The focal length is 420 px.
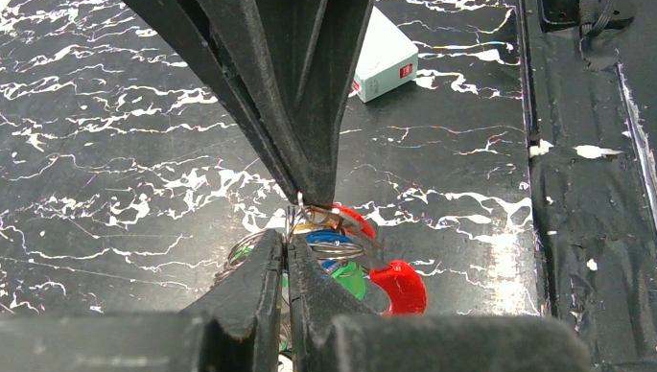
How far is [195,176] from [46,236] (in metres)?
0.151

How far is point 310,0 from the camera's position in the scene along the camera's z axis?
0.134 metres

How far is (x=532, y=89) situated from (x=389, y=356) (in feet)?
1.244

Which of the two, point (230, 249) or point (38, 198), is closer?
point (230, 249)

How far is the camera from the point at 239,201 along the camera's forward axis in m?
0.347

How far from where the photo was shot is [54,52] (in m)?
0.505

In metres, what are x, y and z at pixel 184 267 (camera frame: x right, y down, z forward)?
(-0.115, 0.066, 0.323)

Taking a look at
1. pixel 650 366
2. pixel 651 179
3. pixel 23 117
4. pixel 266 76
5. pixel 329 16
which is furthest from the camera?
pixel 23 117

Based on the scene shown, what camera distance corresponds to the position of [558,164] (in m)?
0.325

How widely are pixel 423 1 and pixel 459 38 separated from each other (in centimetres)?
6.7

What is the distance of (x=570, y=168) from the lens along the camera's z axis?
0.322 metres

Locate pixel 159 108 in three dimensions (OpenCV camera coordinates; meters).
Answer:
(-0.177, -0.081, 0.420)

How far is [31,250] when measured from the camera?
35.5 cm

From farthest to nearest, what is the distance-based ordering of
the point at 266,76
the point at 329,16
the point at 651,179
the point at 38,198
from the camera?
1. the point at 38,198
2. the point at 651,179
3. the point at 329,16
4. the point at 266,76

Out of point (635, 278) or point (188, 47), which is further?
point (635, 278)

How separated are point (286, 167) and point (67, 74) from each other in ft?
1.551

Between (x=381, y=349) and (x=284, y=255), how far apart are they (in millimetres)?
112

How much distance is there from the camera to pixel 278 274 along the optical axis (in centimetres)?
10.4

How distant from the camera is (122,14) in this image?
0.520m

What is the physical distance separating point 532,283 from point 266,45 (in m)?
0.247

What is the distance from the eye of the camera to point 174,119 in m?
0.408

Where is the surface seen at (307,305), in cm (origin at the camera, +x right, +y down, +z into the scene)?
(-0.4, 2.3, 8.0)
